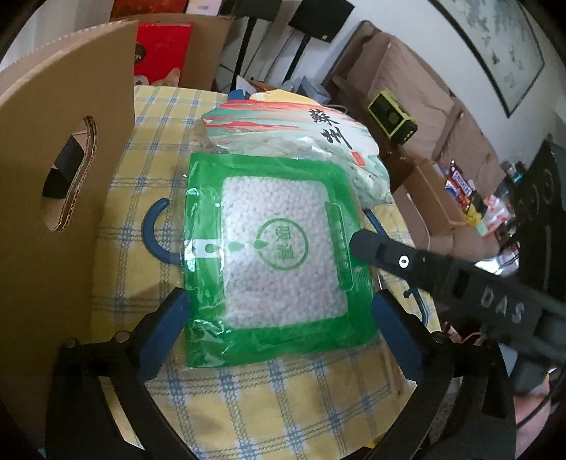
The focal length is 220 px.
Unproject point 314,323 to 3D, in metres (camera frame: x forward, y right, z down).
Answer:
(0.111, 0.018, 0.053)

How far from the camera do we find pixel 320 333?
0.362ft

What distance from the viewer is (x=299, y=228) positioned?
0.133m

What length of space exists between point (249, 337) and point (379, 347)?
0.364ft

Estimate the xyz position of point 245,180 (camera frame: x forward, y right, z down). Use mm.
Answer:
(137, -23, -30)

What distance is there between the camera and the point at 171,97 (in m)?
0.213

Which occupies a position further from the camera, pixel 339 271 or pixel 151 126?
pixel 151 126

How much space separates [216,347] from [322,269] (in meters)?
0.074

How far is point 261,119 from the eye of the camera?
0.200 m

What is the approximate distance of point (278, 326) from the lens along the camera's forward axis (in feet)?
0.346

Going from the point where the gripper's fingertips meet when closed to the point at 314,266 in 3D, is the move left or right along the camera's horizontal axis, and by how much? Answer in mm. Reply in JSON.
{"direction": "right", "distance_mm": 20}

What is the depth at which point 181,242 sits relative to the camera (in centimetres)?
13.2

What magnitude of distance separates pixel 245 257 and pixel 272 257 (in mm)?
15

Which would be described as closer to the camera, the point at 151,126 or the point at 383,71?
the point at 151,126

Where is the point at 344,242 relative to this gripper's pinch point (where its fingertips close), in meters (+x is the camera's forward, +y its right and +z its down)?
(0.007, 0.042, -0.025)

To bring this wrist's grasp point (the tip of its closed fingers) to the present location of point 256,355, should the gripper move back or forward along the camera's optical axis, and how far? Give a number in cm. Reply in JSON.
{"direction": "back", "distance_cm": 3.3}

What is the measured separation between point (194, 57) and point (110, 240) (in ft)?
1.998

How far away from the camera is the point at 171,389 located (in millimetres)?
82

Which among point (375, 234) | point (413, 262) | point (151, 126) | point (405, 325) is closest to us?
point (405, 325)

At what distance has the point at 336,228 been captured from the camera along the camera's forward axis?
0.141m

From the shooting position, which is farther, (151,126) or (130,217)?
(151,126)

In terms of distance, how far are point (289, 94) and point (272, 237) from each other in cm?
21.8

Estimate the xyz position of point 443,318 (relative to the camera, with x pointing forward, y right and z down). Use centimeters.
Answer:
(102.6, 104.1, 57.9)

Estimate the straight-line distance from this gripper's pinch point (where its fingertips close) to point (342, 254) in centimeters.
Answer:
4.4

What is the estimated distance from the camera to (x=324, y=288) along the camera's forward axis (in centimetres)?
12.1

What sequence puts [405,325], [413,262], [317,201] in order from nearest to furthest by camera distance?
[405,325] < [413,262] < [317,201]

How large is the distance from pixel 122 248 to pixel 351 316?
149 millimetres
